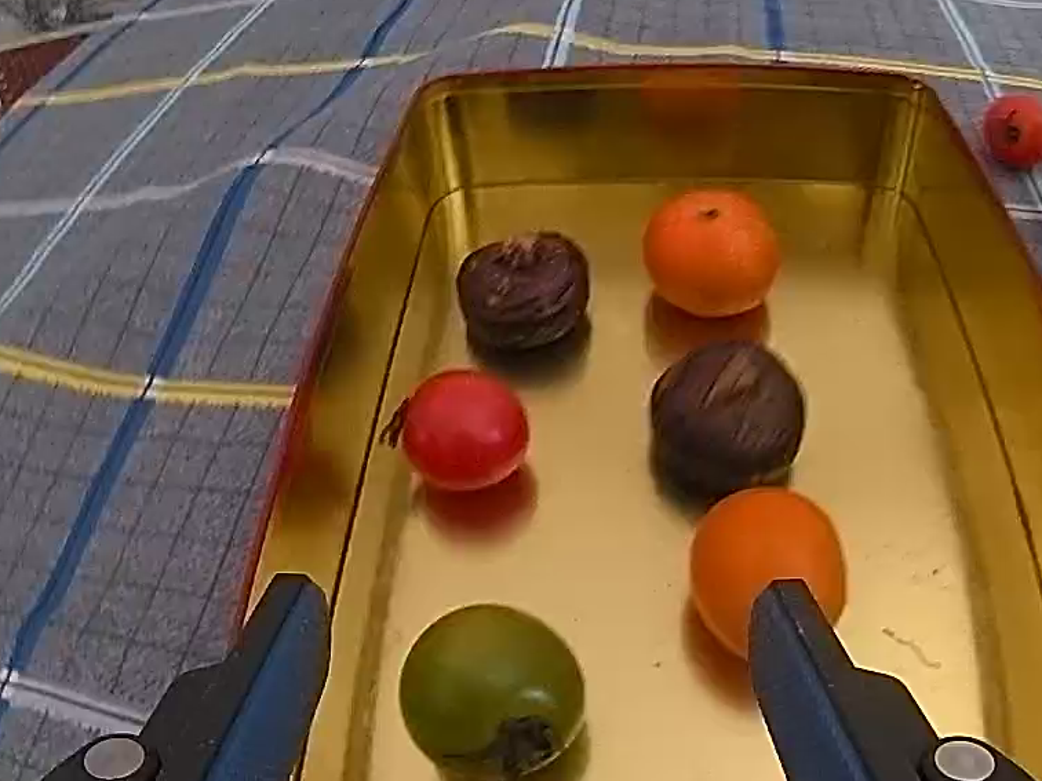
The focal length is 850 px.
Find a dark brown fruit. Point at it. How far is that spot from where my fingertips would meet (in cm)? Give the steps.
Where the fingertips would meet: pixel (532, 590), depth ~ 13.1 cm
Dark brown fruit: pixel (725, 402), depth ~ 20.0 cm
Ahead = object depth - fingertip depth = 20.0 - 13.1 = 6.9 cm
Right of the fingertips ~ 4.6 cm
Down from the fingertips ~ -2.7 cm
Distance = sqrt(ahead**2 + right**2 + down**2) = sqrt(6.9**2 + 4.6**2 + (-2.7)**2) = 8.7 cm
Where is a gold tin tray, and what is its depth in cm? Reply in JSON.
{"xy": [955, 453], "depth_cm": 21.5}
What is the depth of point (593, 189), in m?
0.303
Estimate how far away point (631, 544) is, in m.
0.208
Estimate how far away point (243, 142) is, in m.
0.360
